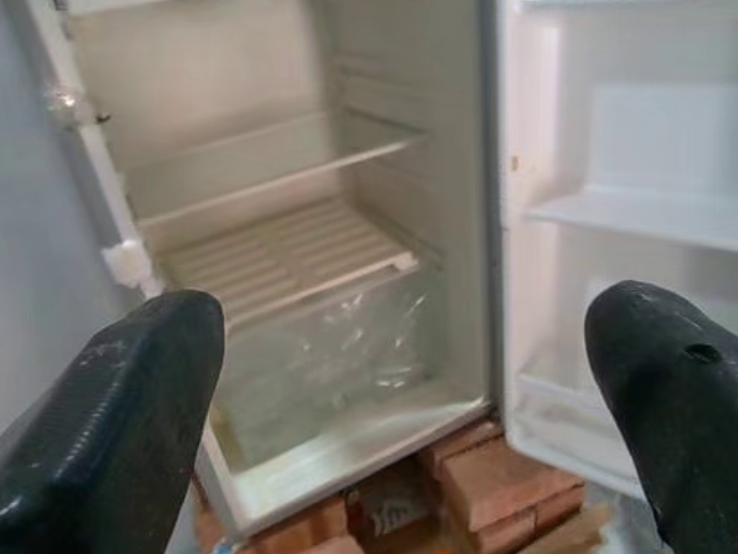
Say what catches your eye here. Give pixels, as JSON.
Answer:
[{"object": "bare wire shelf", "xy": [284, 252]}, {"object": "clear drawer", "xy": [330, 356]}]

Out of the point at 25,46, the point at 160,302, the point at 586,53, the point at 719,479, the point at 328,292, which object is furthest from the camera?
the point at 328,292

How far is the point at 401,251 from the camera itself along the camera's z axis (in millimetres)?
828

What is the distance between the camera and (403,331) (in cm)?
87.9

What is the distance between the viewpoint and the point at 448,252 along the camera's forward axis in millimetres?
823

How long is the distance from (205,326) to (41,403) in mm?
33

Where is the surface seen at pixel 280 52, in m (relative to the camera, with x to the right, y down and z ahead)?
(-0.131, -0.330, 0.887)

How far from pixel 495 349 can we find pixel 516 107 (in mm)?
358

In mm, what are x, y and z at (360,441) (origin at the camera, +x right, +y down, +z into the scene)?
(-12, 238, 859)

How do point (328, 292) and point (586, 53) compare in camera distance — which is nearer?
point (586, 53)

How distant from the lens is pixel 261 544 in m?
0.803

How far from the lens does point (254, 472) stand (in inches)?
32.88

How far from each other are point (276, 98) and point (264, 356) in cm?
39.4

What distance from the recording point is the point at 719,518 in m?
0.068

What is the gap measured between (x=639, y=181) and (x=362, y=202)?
48.4 cm

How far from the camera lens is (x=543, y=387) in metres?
0.690

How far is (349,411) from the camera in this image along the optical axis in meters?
0.894

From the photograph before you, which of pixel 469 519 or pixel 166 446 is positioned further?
pixel 469 519
